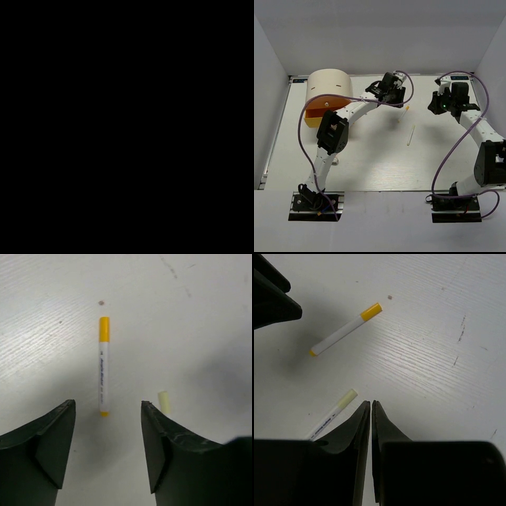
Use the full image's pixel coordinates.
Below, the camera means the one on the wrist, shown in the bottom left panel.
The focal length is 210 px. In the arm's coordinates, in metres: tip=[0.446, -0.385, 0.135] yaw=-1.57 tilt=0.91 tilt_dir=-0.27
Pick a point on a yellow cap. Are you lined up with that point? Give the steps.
Yellow cap: pixel (104, 329)
Spot straight below the gripper: (81, 393)
Gap right in the picture ≈ 0.027 m
Gap up in the picture ≈ 0.079 m
Picture right, in the arm's axes = (cos(yaw), sin(yaw)) = (cos(-1.57), sin(-1.57)) = (0.001, -1.000)
Picture up, in the arm's axes = (-sin(yaw), cos(yaw)) = (1.000, 0.001)
Move = gap right × picture right + gap up × picture up = 0.027 × (0.001, -1.000) + 0.079 × (1.000, 0.001) = (0.079, -0.027) m
Goal = tip + move = (0.446, -0.385) + (0.079, -0.027) = (0.525, -0.412) m
Distance to move = √(0.079² + (-0.027)²) = 0.083 m
Lined up (within 0.02 m)? 0.083 ≥ 0.02, so no
